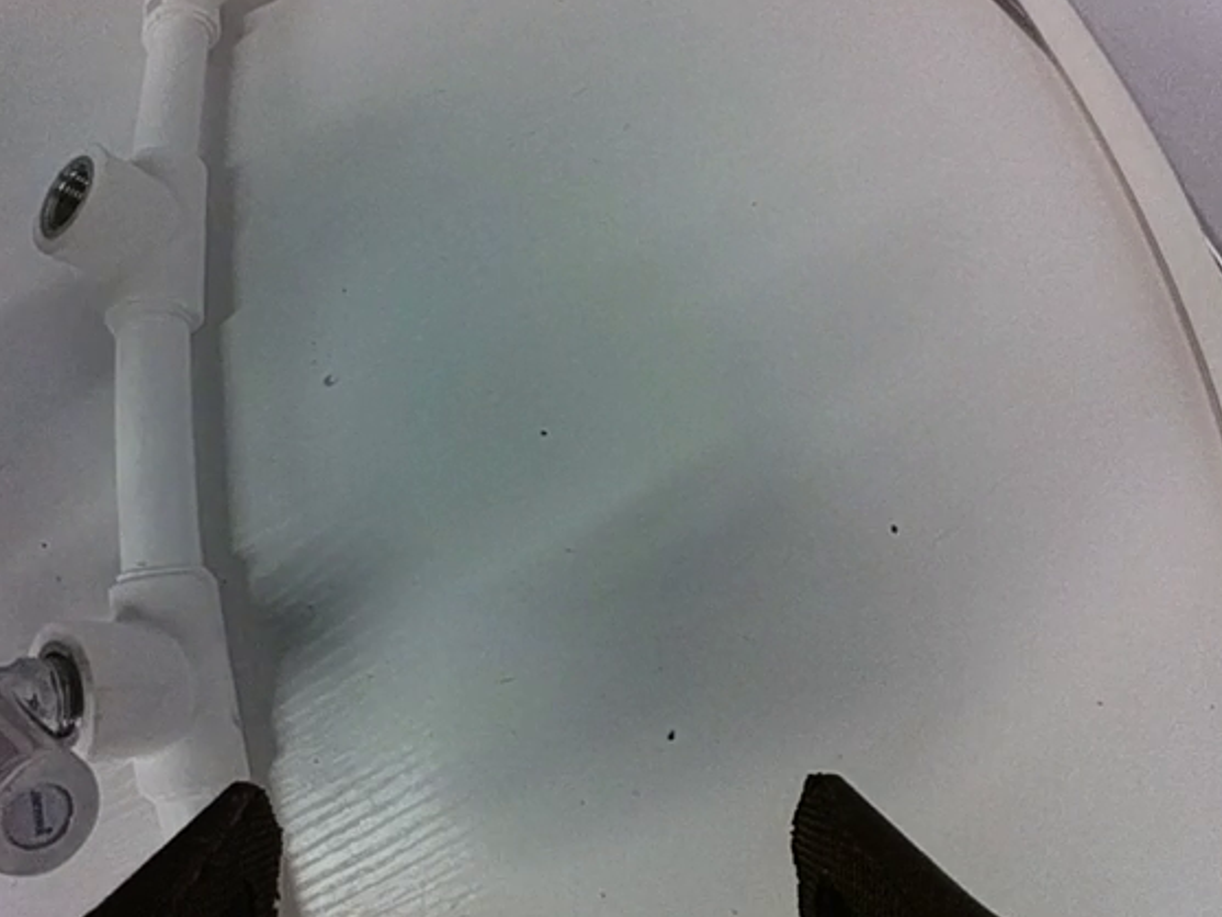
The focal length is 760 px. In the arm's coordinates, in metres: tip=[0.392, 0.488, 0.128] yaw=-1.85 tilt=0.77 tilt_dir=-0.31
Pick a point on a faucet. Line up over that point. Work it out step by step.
Faucet: at (5, 801)
Going straight down, the gripper lands at: (536, 740)
Gap right in the image ≈ -0.100 m
Gap up in the image ≈ -0.011 m
Image right, in the arm's axes = (cos(yaw), sin(yaw)) = (cos(-1.85), sin(-1.85)) = (-0.276, -0.961)
Image up, in the arm's axes = (-sin(yaw), cos(yaw)) = (0.961, -0.276)
Move = gap right × image right + gap up × image up = -0.100 × (-0.276, -0.961) + (-0.011) × (0.961, -0.276) = (0.017, 0.099) m
Goal = tip + move = (0.392, 0.488) + (0.017, 0.099) = (0.409, 0.587) m
Length of the move = √(0.017² + 0.099²) = 0.100 m
Lined up already (within 0.02 m)? 0.100 ≥ 0.02, so no
